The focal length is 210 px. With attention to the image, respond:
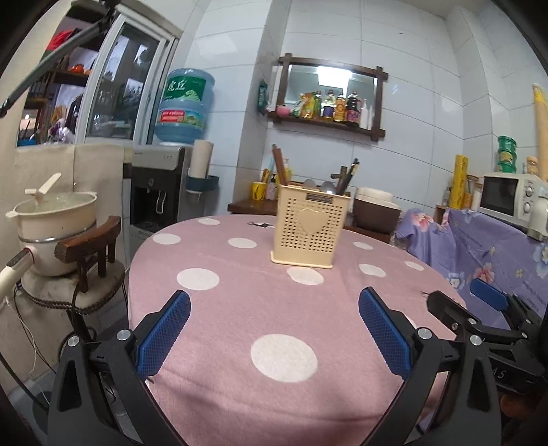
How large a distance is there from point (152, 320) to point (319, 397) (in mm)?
159

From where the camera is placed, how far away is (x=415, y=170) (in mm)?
1151

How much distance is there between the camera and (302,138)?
4.219 ft

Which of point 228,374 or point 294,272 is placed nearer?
point 228,374

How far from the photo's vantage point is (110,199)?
2.510 feet

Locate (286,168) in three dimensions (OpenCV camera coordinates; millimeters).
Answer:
(76, -396, 1310)

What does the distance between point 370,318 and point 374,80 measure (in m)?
1.572

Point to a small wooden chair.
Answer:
(92, 247)

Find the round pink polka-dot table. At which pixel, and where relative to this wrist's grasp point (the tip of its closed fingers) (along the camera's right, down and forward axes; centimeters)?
(267, 309), offset (-0.9, 7.2, 14.1)

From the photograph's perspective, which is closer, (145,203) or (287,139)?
(145,203)

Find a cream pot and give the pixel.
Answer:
(55, 214)

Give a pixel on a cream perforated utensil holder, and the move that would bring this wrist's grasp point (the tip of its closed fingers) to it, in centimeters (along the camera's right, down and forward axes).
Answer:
(311, 229), offset (7.1, -3.6, 27.4)

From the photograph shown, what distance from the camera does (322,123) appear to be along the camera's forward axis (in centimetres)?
117.5

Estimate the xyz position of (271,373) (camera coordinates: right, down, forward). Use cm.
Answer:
(-0.3, 13.6, 16.7)

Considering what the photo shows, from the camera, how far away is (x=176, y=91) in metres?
0.737

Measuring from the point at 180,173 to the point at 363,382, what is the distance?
2.995 feet

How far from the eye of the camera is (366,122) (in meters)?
1.093

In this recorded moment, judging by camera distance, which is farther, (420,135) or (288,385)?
(420,135)

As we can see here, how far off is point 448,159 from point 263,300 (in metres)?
1.590

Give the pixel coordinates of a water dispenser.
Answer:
(161, 192)

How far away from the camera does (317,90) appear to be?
1.181 metres

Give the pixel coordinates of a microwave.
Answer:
(507,201)

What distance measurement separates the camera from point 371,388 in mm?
148
